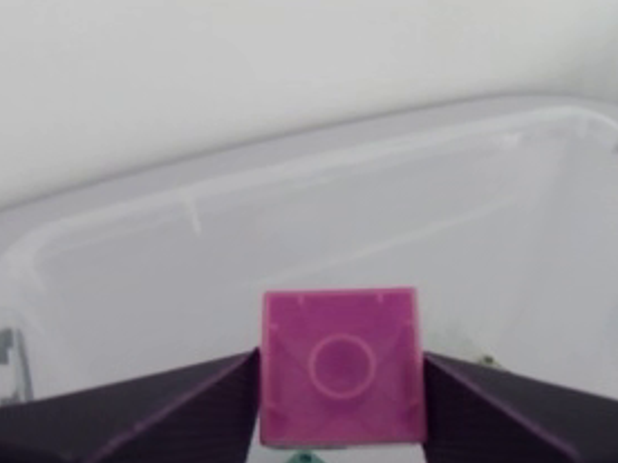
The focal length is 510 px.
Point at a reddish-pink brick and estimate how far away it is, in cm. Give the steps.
Position in the image: (341, 358)
Endpoints: (338, 288), (342, 445)
Size in pixels = sqrt((342 - 338)**2 + (445 - 288)**2) = 157 px
True size ~ 3.1 cm
Distance from the camera = focal length * true size / size in pixels = 510 * 3.1 / 157 = 10.1 cm
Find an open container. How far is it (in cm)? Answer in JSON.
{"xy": [157, 235], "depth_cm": 15.7}
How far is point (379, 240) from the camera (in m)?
0.208
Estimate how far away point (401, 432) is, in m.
0.092
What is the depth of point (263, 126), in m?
0.540
